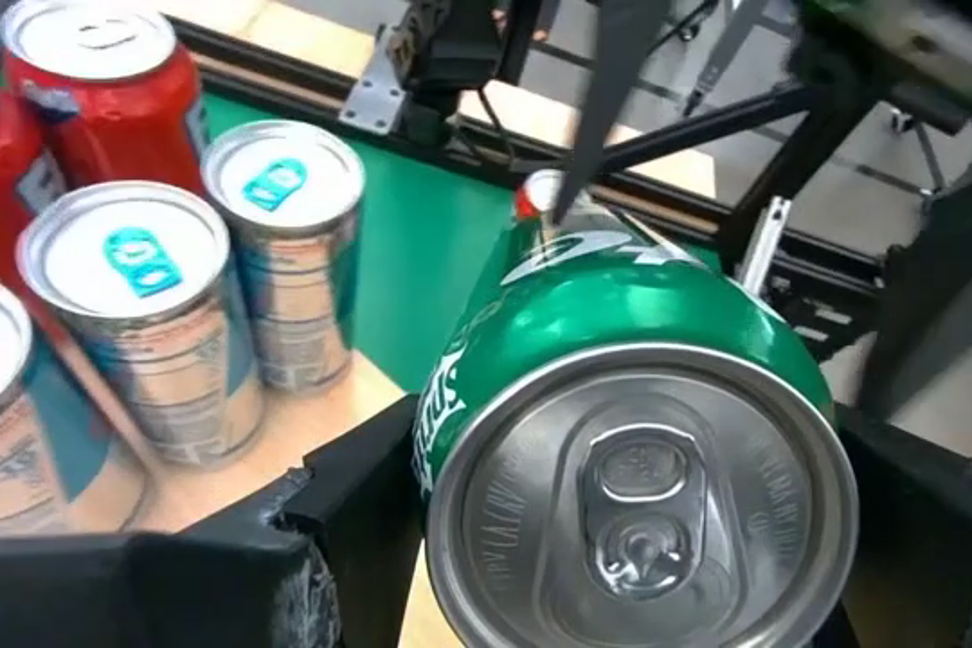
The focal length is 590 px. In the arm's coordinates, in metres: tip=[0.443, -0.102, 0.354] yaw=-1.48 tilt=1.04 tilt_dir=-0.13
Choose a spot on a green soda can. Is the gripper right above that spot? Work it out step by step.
Green soda can: pixel (630, 465)
Going straight down, the gripper lands at: (423, 627)
Error right in the picture ≈ -0.011 m, after correcting for the viewing angle (in raw pixels, the point is right of the landing spot)
Error up in the picture ≈ -0.020 m, after correcting for the viewing angle (in raw pixels, the point is above the landing spot)
Picture right, in the arm's axes = (cos(yaw), sin(yaw)) = (cos(-1.48), sin(-1.48)) = (0.091, -0.996)
Picture up, in the arm's axes = (-sin(yaw), cos(yaw)) = (0.996, 0.091)
Move = error right · picture right + error up · picture up = -0.011 · (0.091, -0.996) + (-0.020) · (0.996, 0.091) = (-0.021, 0.009) m
Target = tip + move = (0.443, -0.102) + (-0.021, 0.009) = (0.422, -0.093) m
Distance to move = √((-0.021)² + 0.009²) = 0.023 m
Lined up (within 0.02 m)? 0.023 ≥ 0.02, so no
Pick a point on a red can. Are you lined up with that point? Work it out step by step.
Red can: pixel (96, 60)
Going straight down, the gripper lands at: (423, 627)
Error right in the picture ≈ -0.168 m
Error up in the picture ≈ 0.165 m
Picture right, in the arm's axes = (cos(yaw), sin(yaw)) = (cos(-1.48), sin(-1.48)) = (0.091, -0.996)
Picture up, in the arm's axes = (-sin(yaw), cos(yaw)) = (0.996, 0.091)
Move = error right · picture right + error up · picture up = -0.168 · (0.091, -0.996) + 0.165 · (0.996, 0.091) = (0.149, 0.182) m
Target = tip + move = (0.443, -0.102) + (0.149, 0.182) = (0.592, 0.080) m
Distance to move = √(0.149² + 0.182²) = 0.235 m
Lined up (within 0.02 m)? 0.235 ≥ 0.02, so no
